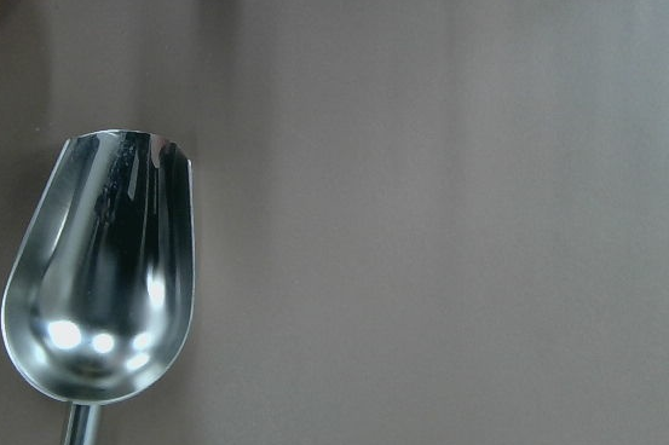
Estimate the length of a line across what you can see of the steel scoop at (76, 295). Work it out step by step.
True size ≈ 9.8 cm
Endpoints: (11, 272), (188, 336)
Size in pixels = √((188 − 11)² + (336 − 272)²) = 188 px
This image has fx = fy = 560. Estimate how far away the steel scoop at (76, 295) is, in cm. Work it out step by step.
Depth = focal length × true size ÷ size in pixels = 560 × 9.8 ÷ 188 = 29.2 cm
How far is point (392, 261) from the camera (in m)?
0.34
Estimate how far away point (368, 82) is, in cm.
33.9
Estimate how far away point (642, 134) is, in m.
0.35
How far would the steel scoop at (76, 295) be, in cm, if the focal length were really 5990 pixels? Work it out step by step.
Depth = focal length × true size ÷ size in pixels = 5990 × 9.8 ÷ 188 = 312.2 cm
